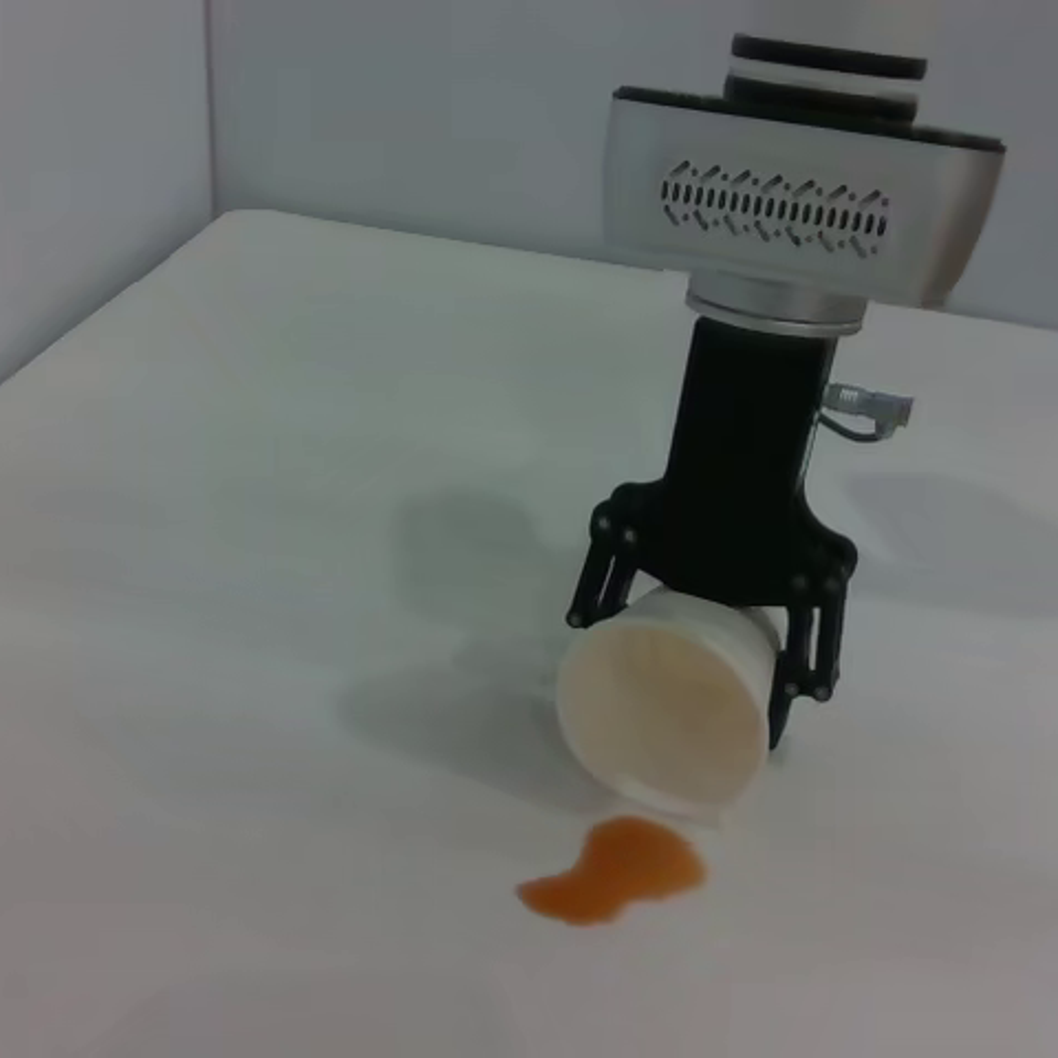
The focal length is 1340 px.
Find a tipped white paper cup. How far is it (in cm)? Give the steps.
Position in the image: (671, 706)
Edge pixels: (556, 677), (769, 724)
Size in pixels = sqrt((769 - 556)**2 + (724 - 677)**2) = 218 px
Real size ~ 7.0 cm
Distance from the camera = focal length * real size / size in pixels = 1340 * 7.0 / 218 = 43.0 cm
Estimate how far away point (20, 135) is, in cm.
63.7
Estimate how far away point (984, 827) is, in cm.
46.0
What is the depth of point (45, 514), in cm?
57.0
